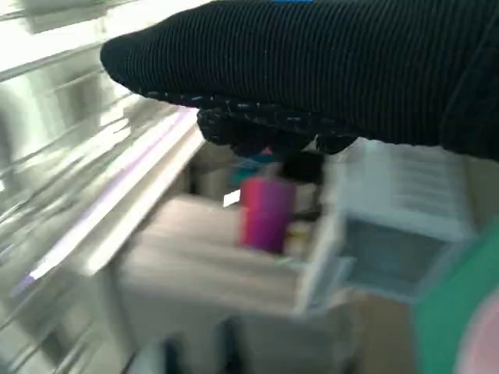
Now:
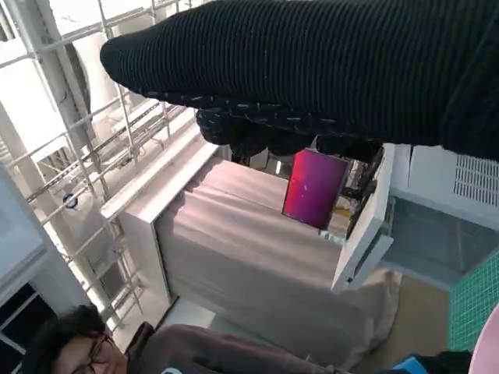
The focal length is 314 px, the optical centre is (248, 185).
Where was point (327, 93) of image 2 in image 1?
on the gripper
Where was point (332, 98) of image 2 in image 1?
on the gripper
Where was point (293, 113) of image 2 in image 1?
on the gripper
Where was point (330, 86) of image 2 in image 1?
on the gripper
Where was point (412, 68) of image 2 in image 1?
on the gripper
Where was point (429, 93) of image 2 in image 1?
on the gripper
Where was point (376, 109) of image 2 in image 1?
on the gripper
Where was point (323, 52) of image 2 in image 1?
on the gripper
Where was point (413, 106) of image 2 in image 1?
on the gripper
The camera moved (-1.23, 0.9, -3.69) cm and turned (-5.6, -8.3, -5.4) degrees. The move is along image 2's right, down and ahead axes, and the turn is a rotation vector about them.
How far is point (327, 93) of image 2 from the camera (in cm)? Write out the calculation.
Match in image 1: it moves with the camera, so can't triangulate
Estimated depth ≈ 6.6 cm
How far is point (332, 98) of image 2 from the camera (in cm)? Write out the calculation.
Match in image 1: it moves with the camera, so can't triangulate
Estimated depth ≈ 6.6 cm
